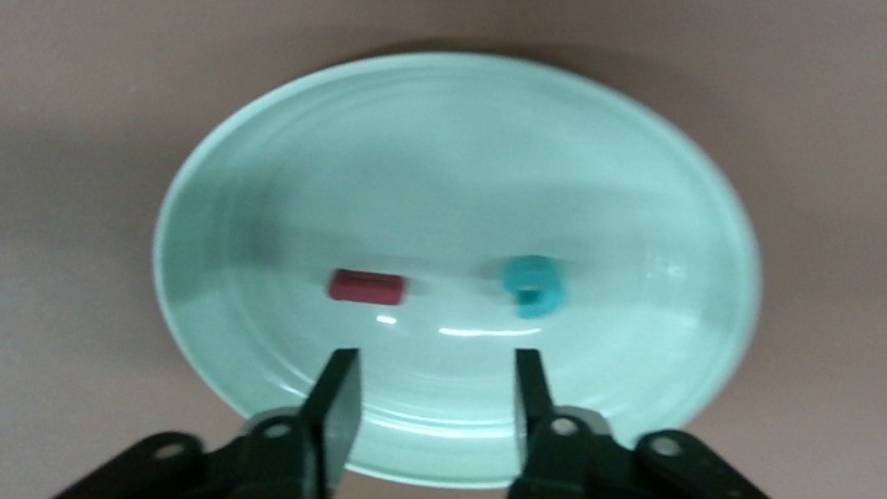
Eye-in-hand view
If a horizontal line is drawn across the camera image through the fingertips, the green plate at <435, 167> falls above it.
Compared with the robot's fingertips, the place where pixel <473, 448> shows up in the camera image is lower.
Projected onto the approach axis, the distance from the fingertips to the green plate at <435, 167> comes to 23 millimetres.
